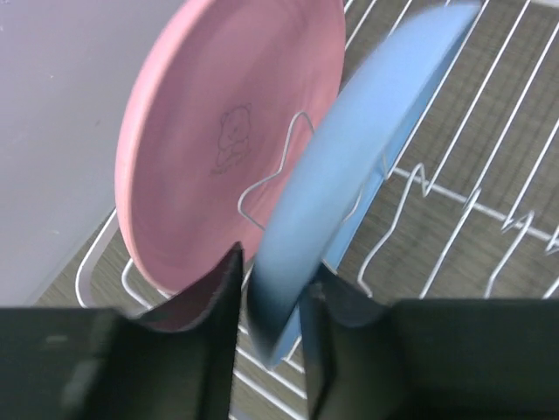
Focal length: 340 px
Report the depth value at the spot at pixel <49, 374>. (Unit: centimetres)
Approximately 3.0 cm.
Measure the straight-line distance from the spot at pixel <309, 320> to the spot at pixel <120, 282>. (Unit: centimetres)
Approximately 28.1 cm.
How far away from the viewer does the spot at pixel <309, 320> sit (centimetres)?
Approximately 9.2 cm.
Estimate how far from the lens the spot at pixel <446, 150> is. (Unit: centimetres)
Approximately 29.0 cm.
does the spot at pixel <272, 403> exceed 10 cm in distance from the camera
Yes.
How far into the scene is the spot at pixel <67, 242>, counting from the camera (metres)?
Approximately 0.344 m.
